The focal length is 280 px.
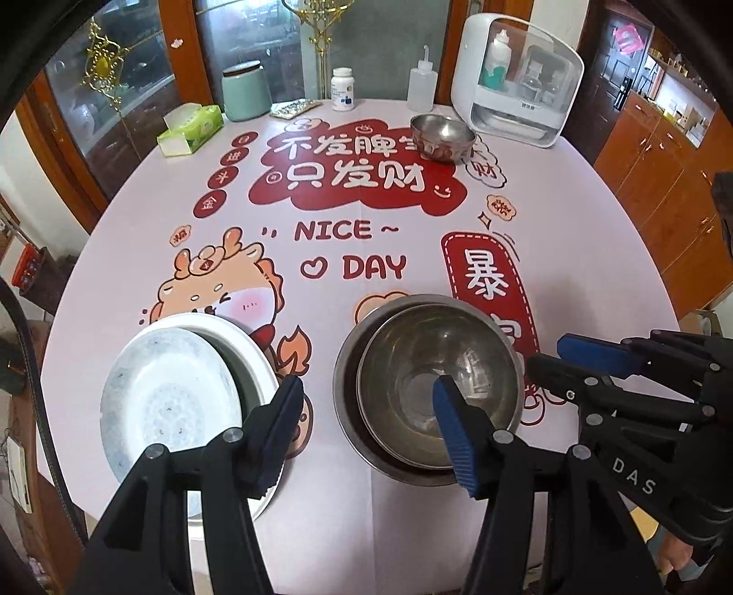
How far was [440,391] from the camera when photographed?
10.8 centimetres

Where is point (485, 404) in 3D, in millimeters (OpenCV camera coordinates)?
(90, 70, 189)

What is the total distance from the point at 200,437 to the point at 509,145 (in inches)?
27.88

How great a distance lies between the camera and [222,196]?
0.36 metres

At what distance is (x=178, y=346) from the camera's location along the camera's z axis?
226mm

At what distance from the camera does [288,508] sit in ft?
0.63

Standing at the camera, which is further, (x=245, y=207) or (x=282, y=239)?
(x=245, y=207)

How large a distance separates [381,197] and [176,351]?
0.31 metres

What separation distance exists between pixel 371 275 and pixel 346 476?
20.1cm

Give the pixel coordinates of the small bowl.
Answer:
(442, 137)

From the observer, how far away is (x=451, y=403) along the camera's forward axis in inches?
3.81

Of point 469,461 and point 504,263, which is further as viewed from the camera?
point 504,263

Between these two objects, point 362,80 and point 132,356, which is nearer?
point 132,356

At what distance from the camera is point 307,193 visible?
36.2 cm

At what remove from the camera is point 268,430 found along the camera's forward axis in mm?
82

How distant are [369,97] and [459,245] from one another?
0.55 m

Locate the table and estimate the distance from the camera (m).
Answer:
(573, 238), 0.350 m

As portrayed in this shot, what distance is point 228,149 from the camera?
0.43 meters

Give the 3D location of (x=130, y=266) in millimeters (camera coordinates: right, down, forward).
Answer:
(-343, -64, 302)
